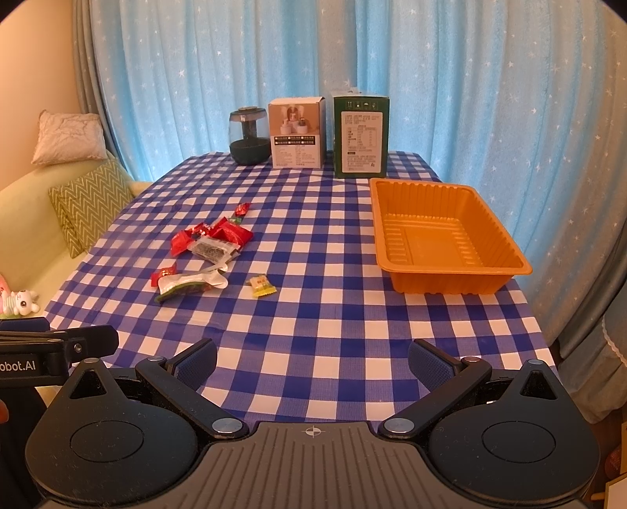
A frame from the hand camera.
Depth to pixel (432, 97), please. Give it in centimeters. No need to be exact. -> 73
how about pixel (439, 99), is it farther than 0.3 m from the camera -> Yes
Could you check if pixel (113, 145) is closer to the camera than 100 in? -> Yes
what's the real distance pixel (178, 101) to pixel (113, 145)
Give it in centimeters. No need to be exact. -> 59
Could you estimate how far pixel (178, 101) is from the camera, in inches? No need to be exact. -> 40
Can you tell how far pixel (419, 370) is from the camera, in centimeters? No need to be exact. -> 11
